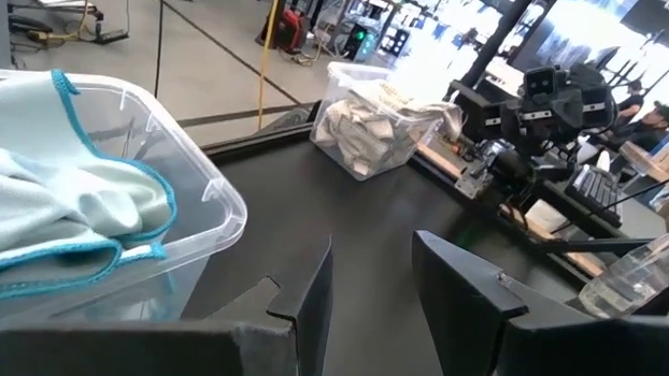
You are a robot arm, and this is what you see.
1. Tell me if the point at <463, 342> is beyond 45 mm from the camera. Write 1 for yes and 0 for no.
1
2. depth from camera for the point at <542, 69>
Somewhere near 567 mm.
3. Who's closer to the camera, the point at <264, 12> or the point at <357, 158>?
It looks like the point at <357, 158> is nearer.
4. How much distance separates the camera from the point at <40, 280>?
Its depth is about 136 mm.
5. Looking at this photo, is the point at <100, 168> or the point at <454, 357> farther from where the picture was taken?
The point at <100, 168> is the farther one.
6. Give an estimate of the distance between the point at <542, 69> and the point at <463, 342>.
About 629 mm.
